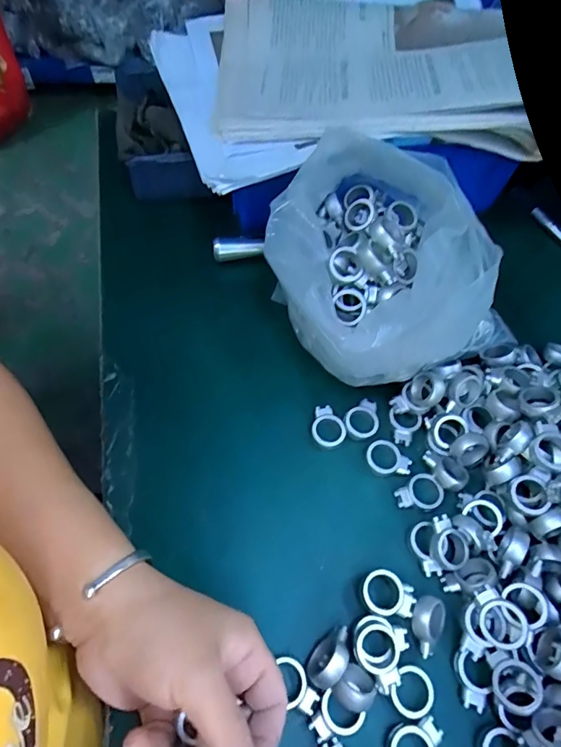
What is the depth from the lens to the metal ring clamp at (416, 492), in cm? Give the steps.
Opposite edges: (394, 493), (444, 493)
Real size parallel to the image plane: about 3.6 cm
Size in the image = 444 - 394 = 50 px
Focal length: about 460 px
Distance from the camera = focal length * real size / size in the image = 460 * 3.6 / 50 = 33.1 cm
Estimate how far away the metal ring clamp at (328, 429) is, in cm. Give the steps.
Opposite edges: (327, 405), (327, 449)
Real size parallel to the image plane: about 3.4 cm
Size in the image = 449 - 405 = 44 px
Distance from the camera = focal length * real size / size in the image = 460 * 3.4 / 44 = 35.5 cm
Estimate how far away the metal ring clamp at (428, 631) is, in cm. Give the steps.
Opposite edges: (433, 596), (422, 658)
Real size parallel to the image plane: about 3.9 cm
Size in the image = sqrt((433 - 422)^2 + (658 - 596)^2) = 63 px
Distance from the camera = focal length * real size / size in the image = 460 * 3.9 / 63 = 28.5 cm
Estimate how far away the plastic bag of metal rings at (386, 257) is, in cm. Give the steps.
Opposite edges: (352, 130), (354, 387)
Real size parallel to the image plane: about 19.6 cm
Size in the image = sqrt((354 - 352)^2 + (387 - 130)^2) = 257 px
Distance from the camera = focal length * real size / size in the image = 460 * 19.6 / 257 = 35.1 cm
